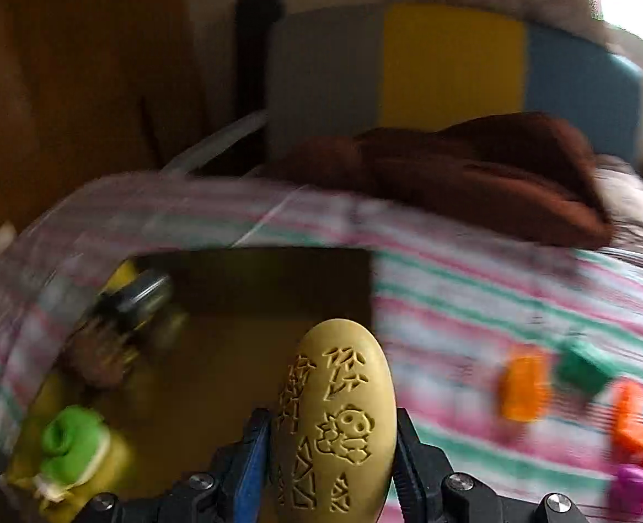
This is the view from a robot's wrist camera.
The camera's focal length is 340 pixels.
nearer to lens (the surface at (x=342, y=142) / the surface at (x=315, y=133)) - the surface at (x=342, y=142)
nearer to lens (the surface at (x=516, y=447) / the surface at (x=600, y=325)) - the surface at (x=516, y=447)
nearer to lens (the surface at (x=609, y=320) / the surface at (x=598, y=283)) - the surface at (x=609, y=320)
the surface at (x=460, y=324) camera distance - 29 centimetres
